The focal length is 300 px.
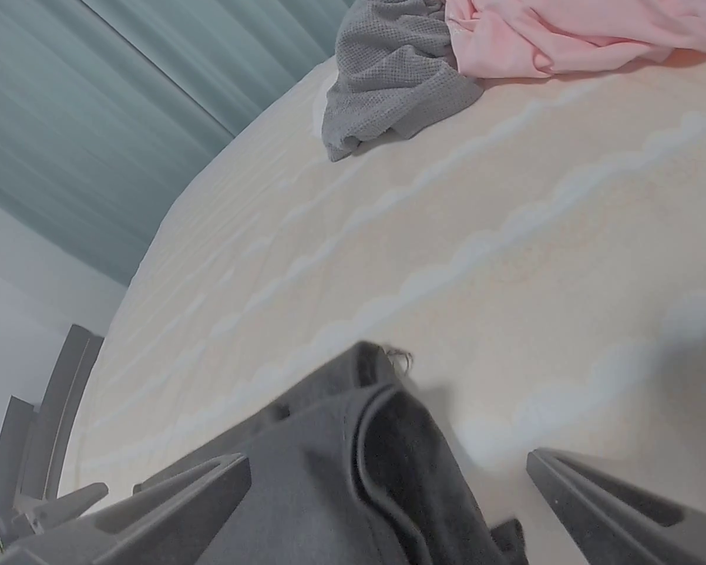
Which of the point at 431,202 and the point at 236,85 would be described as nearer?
the point at 431,202

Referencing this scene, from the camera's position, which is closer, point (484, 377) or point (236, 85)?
point (484, 377)

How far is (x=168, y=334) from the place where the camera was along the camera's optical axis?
0.35 metres

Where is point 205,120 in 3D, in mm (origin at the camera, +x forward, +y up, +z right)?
(1322, 783, -716)

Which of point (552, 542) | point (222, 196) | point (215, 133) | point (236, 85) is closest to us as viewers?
point (552, 542)

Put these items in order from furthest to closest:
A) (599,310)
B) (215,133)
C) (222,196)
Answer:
(215,133) → (222,196) → (599,310)

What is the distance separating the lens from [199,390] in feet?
0.75

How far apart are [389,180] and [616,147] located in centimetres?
14.1

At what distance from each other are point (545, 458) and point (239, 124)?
163.3 centimetres

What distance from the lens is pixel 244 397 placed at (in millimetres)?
184

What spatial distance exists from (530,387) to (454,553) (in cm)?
5.8

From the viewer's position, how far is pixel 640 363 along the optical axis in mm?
69

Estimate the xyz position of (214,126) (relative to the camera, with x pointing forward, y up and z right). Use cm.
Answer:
(135.3, 75.9, -68.0)

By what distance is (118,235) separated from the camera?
1.80m

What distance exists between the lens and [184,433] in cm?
21.2

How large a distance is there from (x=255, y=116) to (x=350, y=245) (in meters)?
1.44

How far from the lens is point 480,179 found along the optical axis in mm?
155

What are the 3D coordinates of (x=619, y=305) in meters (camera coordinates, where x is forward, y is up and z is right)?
(0.081, -0.006, 0.091)

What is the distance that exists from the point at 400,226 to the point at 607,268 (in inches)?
4.34

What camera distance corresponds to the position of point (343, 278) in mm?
183

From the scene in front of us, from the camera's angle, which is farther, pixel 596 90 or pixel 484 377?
pixel 596 90

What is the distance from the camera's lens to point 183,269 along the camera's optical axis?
460 mm

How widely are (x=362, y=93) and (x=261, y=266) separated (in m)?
0.17
